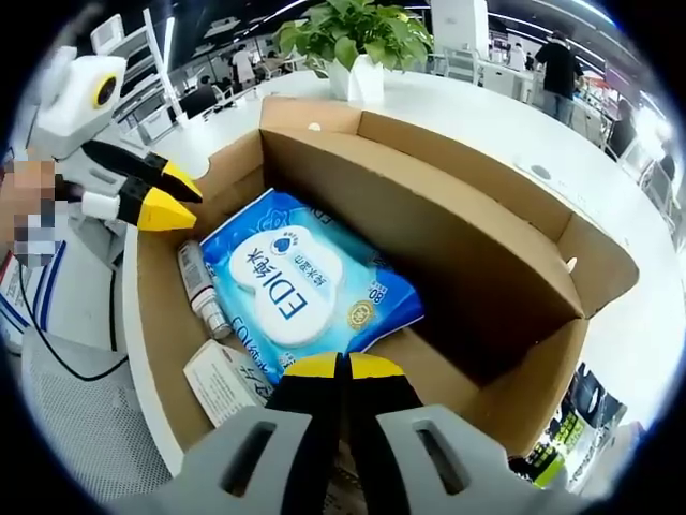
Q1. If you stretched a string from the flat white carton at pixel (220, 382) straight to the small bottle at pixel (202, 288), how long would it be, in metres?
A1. 0.102

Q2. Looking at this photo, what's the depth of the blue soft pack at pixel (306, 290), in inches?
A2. 5.5

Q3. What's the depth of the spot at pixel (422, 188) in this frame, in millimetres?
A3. 107

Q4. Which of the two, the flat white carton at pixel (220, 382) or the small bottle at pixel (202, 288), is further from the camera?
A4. small bottle

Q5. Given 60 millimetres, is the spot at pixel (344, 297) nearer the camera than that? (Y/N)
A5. N

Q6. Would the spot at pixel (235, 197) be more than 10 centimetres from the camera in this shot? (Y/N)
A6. Y

